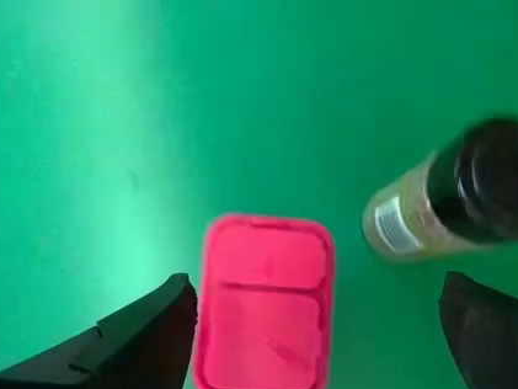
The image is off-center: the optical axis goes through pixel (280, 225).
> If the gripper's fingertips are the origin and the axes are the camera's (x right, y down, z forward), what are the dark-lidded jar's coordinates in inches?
(2.2, -1.3, 1.0)
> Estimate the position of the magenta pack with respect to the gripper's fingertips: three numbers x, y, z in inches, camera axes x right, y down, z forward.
(-0.7, 0.4, 1.1)
